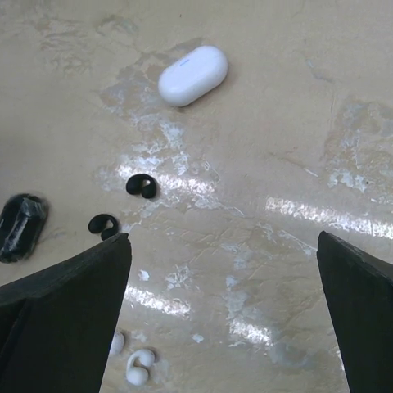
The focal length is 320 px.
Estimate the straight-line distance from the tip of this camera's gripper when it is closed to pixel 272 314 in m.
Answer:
0.133

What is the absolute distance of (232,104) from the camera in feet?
0.954

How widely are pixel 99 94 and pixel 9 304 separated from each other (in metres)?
0.297

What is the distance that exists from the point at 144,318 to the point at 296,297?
130 millimetres

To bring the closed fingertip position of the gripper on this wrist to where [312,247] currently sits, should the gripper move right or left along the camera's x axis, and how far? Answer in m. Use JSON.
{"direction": "right", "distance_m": 0.080}

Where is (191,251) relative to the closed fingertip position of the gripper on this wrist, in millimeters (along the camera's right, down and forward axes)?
(-17, 26, 129)

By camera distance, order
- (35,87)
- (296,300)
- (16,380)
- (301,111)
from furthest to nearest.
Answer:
(35,87) → (301,111) → (296,300) → (16,380)

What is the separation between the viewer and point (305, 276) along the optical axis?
24.6 centimetres

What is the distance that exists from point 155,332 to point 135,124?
0.623ft

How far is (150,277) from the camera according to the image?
0.284m

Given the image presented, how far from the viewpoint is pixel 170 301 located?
0.274 metres

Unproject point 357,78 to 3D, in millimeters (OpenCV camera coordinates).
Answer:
(137, -101, 263)

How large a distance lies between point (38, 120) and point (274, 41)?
0.824ft

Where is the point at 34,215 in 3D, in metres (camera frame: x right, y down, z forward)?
(-0.147, 0.017, 0.306)

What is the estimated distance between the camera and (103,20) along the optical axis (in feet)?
1.149

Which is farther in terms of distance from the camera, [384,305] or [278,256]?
[278,256]

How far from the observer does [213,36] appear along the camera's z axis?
1.015ft

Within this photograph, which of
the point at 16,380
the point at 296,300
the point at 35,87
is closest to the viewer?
the point at 16,380

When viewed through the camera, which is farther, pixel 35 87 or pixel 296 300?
pixel 35 87

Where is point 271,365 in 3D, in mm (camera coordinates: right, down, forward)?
(58, 131, 242)

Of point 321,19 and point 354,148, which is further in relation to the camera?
point 321,19

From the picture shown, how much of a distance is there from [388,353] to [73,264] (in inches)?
3.77

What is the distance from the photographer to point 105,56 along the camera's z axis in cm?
34.1

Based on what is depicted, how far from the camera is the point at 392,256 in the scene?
0.231 meters

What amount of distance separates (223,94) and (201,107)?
23 mm

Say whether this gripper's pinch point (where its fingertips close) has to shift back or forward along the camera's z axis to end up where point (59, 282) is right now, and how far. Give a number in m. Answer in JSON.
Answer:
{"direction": "back", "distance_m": 0.058}

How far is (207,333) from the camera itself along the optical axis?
26.1 cm
